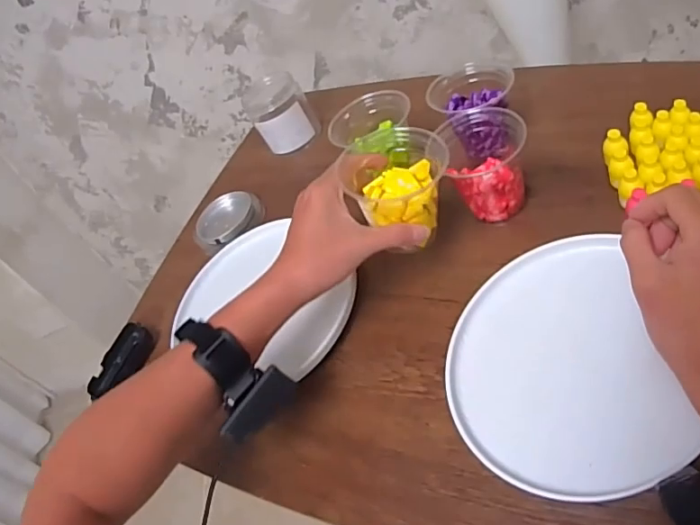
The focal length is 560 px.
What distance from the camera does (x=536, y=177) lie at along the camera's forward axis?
0.560 m

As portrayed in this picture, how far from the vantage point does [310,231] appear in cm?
45.2

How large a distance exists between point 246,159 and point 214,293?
27.0cm

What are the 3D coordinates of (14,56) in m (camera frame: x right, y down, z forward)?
(-0.964, -0.553, 1.267)

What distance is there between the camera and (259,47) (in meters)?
1.355

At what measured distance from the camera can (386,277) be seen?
55.4 cm

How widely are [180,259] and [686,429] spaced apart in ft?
2.064

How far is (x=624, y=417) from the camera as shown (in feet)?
1.156

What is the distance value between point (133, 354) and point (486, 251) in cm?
44.0

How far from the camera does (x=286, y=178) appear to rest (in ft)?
2.494

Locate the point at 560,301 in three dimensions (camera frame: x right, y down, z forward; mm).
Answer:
(168, 32, 421)

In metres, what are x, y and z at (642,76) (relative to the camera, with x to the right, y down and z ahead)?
(0.343, -0.225, 0.568)

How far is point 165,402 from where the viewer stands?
38.8 centimetres

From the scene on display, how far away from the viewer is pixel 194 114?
4.889ft

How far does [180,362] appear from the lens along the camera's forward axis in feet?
1.316
